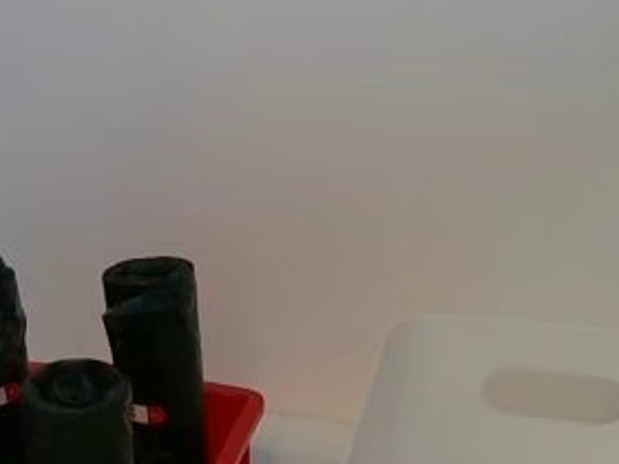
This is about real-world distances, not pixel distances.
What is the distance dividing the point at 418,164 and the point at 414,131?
21mm

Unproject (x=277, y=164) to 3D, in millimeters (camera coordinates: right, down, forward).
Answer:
(-21, -43, 565)

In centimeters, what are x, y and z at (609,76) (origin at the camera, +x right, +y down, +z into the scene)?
(16.7, -8.7, 50.6)

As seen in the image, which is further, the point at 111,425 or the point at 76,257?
the point at 76,257

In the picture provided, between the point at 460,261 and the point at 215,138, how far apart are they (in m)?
0.176

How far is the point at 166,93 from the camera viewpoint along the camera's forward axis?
1.853 feet

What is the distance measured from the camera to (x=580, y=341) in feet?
1.636

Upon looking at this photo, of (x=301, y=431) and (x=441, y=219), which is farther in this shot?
(x=301, y=431)

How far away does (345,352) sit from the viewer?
601 millimetres

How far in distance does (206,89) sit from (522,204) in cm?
20.9

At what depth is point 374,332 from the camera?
1.940 ft

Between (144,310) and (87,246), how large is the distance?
0.210 m

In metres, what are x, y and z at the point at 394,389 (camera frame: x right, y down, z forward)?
(0.048, 0.090, 0.496)

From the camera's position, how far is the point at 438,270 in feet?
1.856

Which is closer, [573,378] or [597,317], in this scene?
[573,378]

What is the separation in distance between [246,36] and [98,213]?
0.538ft

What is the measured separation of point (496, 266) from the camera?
55.6 centimetres

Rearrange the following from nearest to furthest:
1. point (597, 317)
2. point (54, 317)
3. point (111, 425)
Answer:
point (111, 425)
point (597, 317)
point (54, 317)

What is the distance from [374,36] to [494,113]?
0.275 ft

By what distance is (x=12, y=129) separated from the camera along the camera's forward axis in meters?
0.596

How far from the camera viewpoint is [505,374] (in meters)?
0.510

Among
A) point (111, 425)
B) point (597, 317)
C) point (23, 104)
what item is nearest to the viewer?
point (111, 425)

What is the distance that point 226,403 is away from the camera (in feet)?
1.668
